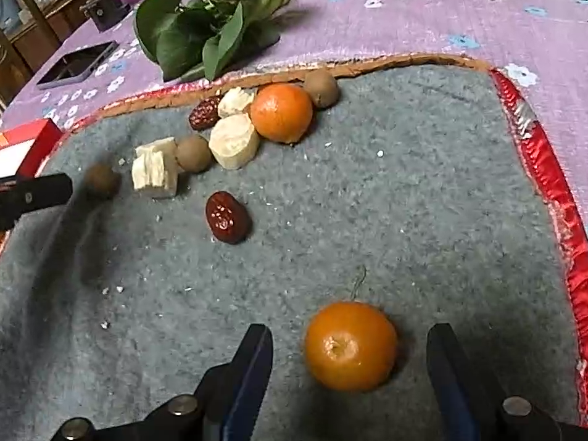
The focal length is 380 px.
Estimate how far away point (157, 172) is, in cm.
19.0
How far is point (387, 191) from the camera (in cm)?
18.5
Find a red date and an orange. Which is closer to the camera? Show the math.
Red date: pixel (229, 221), depth: about 17.6 cm
Orange: pixel (350, 340), depth: about 12.3 cm
Compare the depths: 12.3 < 17.6
Closer: orange
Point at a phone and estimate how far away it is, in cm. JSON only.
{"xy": [72, 68], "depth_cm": 37.6}
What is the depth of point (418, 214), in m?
0.175
